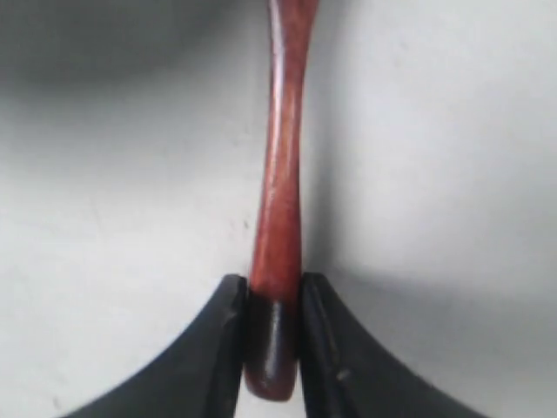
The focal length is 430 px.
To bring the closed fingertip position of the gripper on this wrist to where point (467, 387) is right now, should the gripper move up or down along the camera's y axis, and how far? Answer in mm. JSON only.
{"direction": "down", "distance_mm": 36}

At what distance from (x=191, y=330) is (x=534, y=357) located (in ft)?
0.406

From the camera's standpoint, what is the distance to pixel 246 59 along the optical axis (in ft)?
0.354

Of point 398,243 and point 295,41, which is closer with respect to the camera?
point 295,41

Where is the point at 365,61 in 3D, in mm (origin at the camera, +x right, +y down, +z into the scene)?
(22, -33, 109)

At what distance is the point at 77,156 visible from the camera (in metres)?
0.115

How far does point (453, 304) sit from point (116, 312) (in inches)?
4.14

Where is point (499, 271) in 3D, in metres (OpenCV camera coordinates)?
(0.068, 0.024, 0.133)

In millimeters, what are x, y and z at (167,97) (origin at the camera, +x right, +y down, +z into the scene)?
(-28, -24, 110)

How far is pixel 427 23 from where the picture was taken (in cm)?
10.7

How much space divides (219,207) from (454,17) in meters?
0.078

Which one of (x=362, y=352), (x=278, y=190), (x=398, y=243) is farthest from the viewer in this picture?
(x=398, y=243)

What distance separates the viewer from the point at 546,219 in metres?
0.127

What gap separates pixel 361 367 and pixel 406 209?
0.200ft

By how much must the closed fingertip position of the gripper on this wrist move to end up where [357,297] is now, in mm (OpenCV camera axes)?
(25, 1, 14)

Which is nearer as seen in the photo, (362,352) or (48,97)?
(362,352)

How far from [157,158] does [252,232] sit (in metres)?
0.034

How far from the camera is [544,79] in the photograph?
113 millimetres

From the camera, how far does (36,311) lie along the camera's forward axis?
130 mm

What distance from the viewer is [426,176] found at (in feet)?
0.396

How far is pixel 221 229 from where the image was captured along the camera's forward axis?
4.88 inches

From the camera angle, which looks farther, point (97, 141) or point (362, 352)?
point (97, 141)

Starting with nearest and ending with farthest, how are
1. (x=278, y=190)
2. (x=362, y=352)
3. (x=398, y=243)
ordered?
(x=362, y=352), (x=278, y=190), (x=398, y=243)

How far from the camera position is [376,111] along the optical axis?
11.4 centimetres

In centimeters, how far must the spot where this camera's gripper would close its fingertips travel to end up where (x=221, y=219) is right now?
2.9

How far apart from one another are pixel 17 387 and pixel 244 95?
0.120 metres

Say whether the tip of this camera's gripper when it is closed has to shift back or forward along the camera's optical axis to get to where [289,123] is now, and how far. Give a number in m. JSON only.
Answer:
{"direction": "back", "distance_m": 0.019}
